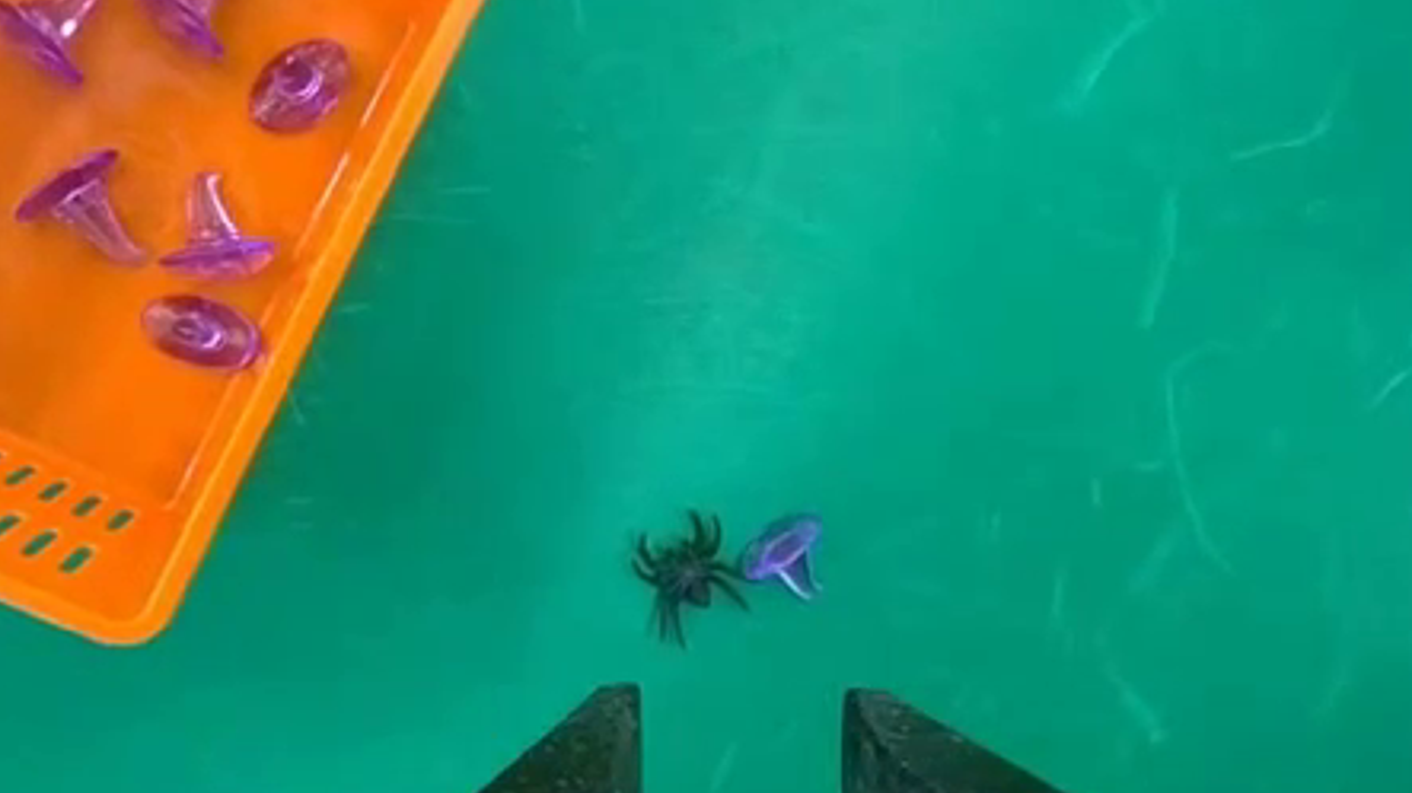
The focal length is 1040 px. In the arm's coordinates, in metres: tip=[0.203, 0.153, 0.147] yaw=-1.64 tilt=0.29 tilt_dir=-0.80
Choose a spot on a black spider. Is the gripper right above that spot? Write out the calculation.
Black spider: at (683, 571)
Where the gripper would land: (574, 548)
Gap right in the picture ≈ 0.028 m
Gap up in the picture ≈ -0.006 m
Picture right, in the arm's axes = (cos(yaw), sin(yaw)) = (cos(-1.64), sin(-1.64)) = (-0.069, -0.998)
Picture up, in the arm's axes = (-sin(yaw), cos(yaw)) = (0.998, -0.069)
Move = gap right × picture right + gap up × picture up = 0.028 × (-0.069, -0.998) + (-0.006) × (0.998, -0.069) = (-0.008, -0.028) m
Target = tip + move = (0.203, 0.153) + (-0.008, -0.028) = (0.195, 0.125) m
Length of the move = √((-0.008)² + (-0.028)²) = 0.029 m
Lined up (within 0.02 m)? 0.029 ≥ 0.02, so no
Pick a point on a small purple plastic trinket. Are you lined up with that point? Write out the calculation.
Small purple plastic trinket: at (782, 552)
Where the gripper would land: (574, 548)
Gap right in the picture ≈ 0.055 m
Gap up in the picture ≈ -0.002 m
Picture right, in the arm's axes = (cos(yaw), sin(yaw)) = (cos(-1.64), sin(-1.64)) = (-0.069, -0.998)
Picture up, in the arm's axes = (-sin(yaw), cos(yaw)) = (0.998, -0.069)
Move = gap right × picture right + gap up × picture up = 0.055 × (-0.069, -0.998) + (-0.002) × (0.998, -0.069) = (-0.006, -0.055) m
Target = tip + move = (0.203, 0.153) + (-0.006, -0.055) = (0.197, 0.098) m
Length of the move = √((-0.006)² + (-0.055)²) = 0.055 m
Lined up (within 0.02 m)? 0.055 ≥ 0.02, so no
